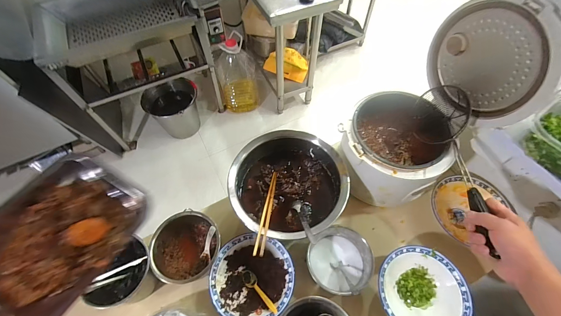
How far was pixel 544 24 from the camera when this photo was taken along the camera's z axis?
42.7cm

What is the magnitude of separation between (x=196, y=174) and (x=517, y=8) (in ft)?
5.094

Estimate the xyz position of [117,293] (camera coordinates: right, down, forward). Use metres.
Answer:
(-0.375, 0.312, 0.601)

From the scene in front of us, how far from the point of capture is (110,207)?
1.474 ft

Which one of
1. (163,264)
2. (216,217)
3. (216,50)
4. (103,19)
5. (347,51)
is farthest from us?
(347,51)

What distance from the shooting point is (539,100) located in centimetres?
47.1

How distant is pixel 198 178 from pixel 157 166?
25.8 centimetres

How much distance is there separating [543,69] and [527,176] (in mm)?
251

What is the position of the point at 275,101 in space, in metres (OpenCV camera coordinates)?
(-0.039, -0.406, 1.872)

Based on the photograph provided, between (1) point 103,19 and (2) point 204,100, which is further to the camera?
(2) point 204,100

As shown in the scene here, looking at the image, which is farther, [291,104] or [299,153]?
[291,104]

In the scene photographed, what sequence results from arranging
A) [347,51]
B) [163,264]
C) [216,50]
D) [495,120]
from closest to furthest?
[495,120] < [163,264] < [216,50] < [347,51]

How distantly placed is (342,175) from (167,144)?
1399 mm

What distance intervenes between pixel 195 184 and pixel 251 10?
1.233 m

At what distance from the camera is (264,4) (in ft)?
4.008

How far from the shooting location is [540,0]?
425 mm

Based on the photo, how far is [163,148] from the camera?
1689mm

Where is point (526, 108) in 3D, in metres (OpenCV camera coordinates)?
(0.468, -0.094, 0.496)

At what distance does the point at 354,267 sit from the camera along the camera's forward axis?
0.649 metres

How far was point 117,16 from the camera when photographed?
4.671ft

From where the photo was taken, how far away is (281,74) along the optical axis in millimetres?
1561

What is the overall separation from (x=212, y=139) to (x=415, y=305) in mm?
1426
